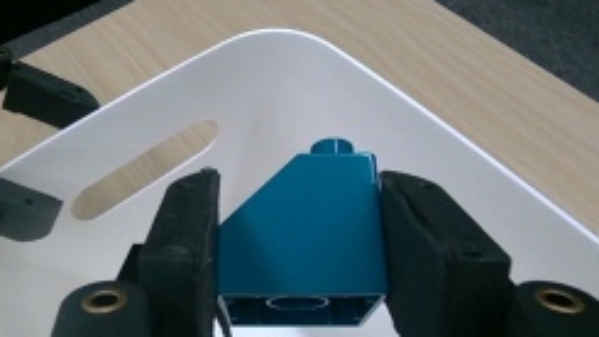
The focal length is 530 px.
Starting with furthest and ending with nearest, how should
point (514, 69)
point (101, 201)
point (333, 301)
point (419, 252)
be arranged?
1. point (514, 69)
2. point (101, 201)
3. point (333, 301)
4. point (419, 252)

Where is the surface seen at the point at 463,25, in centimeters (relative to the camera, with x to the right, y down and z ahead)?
(13.9, -12.3, 47.1)

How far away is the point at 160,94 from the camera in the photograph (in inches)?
9.12

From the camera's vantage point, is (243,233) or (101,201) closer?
(243,233)

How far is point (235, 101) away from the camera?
0.268m

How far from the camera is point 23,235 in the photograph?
18.7 cm

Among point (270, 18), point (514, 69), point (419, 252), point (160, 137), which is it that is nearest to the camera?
point (419, 252)

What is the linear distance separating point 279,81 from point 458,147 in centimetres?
9.6

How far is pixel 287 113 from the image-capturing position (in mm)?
280

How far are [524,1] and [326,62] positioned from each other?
140.1 cm

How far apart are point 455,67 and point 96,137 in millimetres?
312

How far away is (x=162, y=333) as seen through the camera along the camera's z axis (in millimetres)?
73

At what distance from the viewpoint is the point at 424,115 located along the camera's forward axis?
21.7cm

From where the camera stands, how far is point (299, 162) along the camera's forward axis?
0.113 m

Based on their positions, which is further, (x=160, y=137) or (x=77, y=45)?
(x=77, y=45)

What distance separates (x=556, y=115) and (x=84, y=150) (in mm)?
342

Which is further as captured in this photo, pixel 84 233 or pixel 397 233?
pixel 84 233

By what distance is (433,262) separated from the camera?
7.8cm

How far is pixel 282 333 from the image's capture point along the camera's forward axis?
309 mm

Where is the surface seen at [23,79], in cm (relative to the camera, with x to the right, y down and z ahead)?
(-11.9, -3.8, 21.9)

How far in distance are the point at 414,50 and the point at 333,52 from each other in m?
0.233

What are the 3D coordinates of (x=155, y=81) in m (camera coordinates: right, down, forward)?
(-0.062, -0.037, 0.226)

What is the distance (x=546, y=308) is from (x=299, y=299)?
0.049m
